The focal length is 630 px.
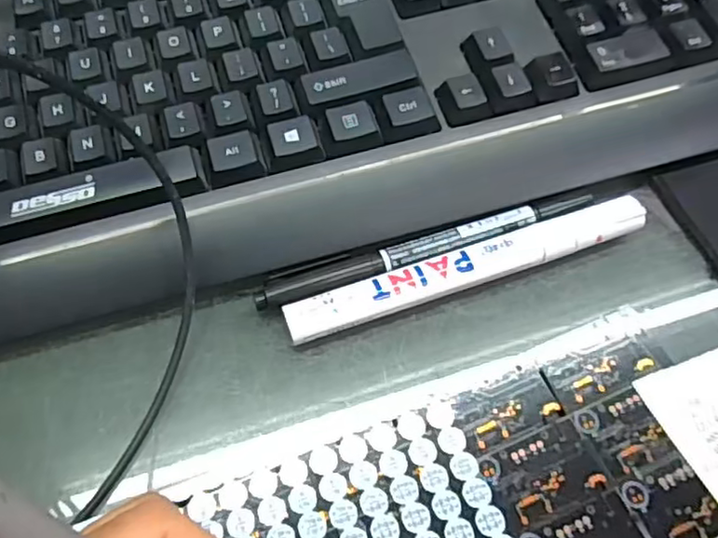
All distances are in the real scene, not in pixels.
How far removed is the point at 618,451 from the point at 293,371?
0.110 meters

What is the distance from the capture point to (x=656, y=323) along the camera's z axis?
25.0cm

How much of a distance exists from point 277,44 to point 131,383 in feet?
0.488

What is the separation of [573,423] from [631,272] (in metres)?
0.072

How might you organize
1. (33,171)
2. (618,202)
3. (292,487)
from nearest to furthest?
1. (292,487)
2. (33,171)
3. (618,202)

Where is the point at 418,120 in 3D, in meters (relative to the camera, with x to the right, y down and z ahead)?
(0.023, -0.059, 0.253)

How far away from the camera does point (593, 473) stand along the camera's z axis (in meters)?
0.219

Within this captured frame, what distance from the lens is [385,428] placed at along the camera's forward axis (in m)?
0.219

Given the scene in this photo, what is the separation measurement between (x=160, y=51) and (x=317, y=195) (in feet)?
0.300

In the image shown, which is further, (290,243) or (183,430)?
(290,243)

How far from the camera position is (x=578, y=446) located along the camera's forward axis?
0.222 meters

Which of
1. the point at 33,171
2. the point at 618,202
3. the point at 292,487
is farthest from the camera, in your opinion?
the point at 618,202

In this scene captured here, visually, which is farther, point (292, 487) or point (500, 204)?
point (500, 204)

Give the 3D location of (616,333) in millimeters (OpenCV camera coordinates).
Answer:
(90, 22, 244)

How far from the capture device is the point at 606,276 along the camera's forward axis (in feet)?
0.856

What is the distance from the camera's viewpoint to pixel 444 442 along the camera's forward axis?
0.714 feet

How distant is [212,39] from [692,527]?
0.788 feet

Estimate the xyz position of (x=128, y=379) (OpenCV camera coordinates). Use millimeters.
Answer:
(-87, 41, 232)

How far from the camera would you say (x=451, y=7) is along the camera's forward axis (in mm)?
277

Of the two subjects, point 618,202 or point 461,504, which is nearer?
point 461,504

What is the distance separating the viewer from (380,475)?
21.3cm

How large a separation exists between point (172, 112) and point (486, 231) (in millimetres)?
133

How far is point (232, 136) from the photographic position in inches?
9.54
